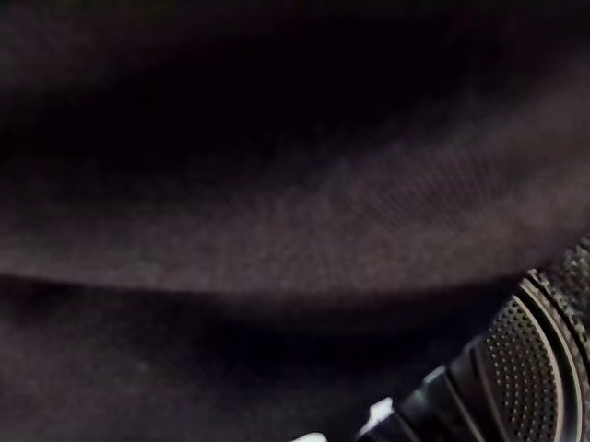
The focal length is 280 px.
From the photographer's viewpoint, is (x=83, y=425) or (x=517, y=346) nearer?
(x=83, y=425)

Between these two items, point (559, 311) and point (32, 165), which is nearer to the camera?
point (32, 165)

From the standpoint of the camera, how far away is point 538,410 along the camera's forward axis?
1.308 feet

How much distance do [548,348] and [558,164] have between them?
0.534m

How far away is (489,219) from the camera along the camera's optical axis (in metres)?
0.061

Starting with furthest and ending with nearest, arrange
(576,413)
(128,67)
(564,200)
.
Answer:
1. (576,413)
2. (564,200)
3. (128,67)

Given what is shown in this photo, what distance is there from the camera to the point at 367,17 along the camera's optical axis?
0.044 m

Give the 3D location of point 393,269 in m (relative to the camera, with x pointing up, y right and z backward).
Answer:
(-0.009, 0.020, -0.061)

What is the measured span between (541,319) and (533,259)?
1.704 feet

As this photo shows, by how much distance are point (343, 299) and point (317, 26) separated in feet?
0.167

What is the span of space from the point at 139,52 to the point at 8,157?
2.5 cm

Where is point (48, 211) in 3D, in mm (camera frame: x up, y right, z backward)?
(3, -41, -46)

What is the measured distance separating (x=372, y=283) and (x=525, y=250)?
0.039 meters

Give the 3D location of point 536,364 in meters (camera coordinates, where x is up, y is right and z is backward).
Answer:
(-0.208, 0.366, -0.428)

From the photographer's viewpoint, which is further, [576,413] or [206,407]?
[576,413]

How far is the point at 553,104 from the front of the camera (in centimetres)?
5.2

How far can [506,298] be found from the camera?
71 millimetres

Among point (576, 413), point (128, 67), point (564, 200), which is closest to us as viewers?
point (128, 67)

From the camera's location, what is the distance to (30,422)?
5.1 cm

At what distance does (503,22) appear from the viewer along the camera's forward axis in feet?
0.148

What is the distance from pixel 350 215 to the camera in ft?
0.187

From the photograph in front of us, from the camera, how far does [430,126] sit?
0.052 meters
